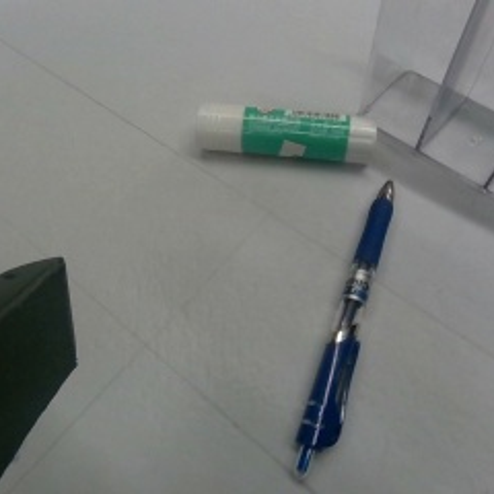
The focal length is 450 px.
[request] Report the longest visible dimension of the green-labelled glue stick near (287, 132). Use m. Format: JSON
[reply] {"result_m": 0.094}
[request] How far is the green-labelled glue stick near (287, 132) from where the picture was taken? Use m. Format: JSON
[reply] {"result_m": 0.238}
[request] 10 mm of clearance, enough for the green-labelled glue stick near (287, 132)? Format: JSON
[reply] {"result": false}
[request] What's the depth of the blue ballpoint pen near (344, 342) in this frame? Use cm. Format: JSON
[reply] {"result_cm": 19.2}
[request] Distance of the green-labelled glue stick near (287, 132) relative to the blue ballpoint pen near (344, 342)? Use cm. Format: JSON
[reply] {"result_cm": 11.3}
